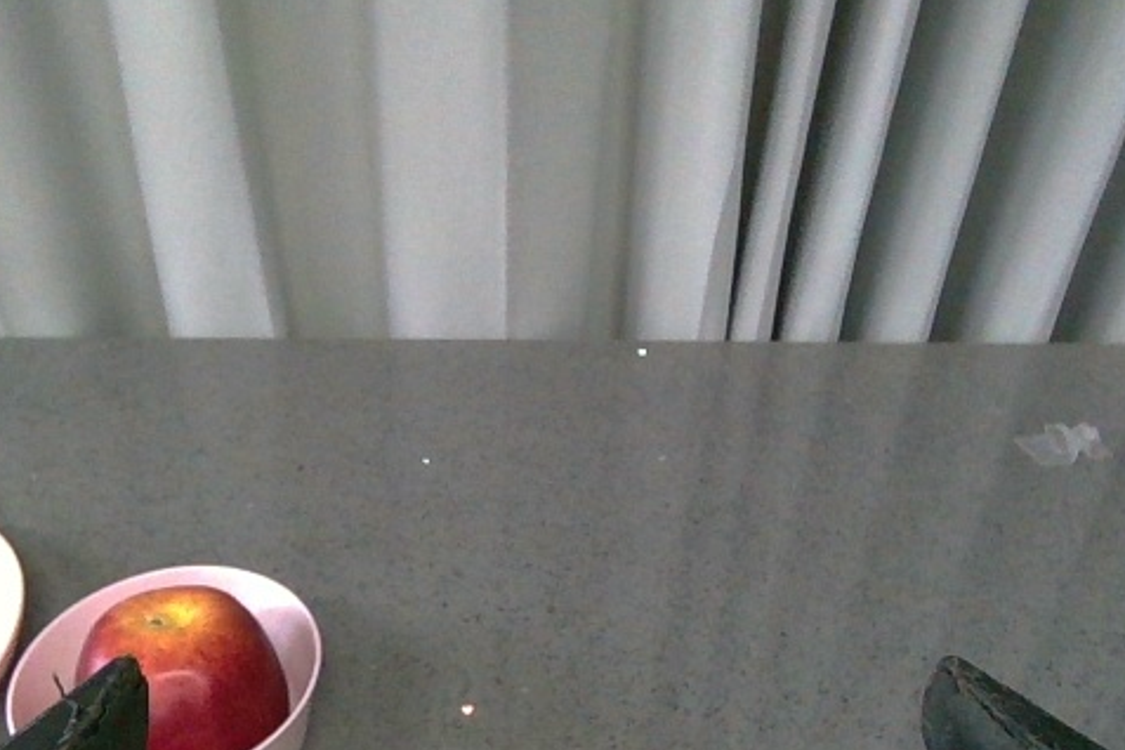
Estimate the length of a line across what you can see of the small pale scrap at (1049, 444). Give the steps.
True size ≈ 5.6 cm
Endpoints: (1017, 444), (1104, 444)
Size in the image = 1104 - 1017 = 87 px
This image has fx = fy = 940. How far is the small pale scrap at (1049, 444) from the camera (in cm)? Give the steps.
Distance = focal length * true size / size in the image = 940 * 5.6 / 87 = 60.5 cm
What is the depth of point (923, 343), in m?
0.715
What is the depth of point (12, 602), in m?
0.442
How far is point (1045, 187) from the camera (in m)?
0.632
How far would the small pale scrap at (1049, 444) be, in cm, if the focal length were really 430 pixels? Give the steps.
Distance = focal length * true size / size in the image = 430 * 5.6 / 87 = 27.7 cm
